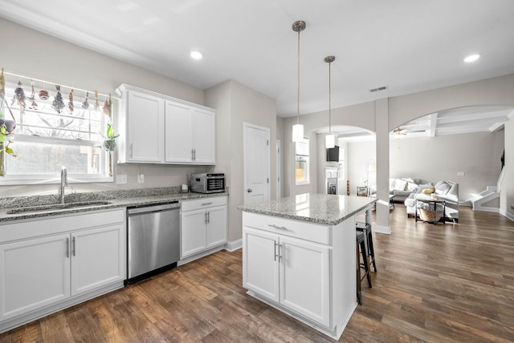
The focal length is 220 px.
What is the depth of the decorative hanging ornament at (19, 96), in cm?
218.0
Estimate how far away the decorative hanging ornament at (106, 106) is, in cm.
274.2
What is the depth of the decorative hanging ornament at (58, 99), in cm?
240.2
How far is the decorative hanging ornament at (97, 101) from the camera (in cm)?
266.4
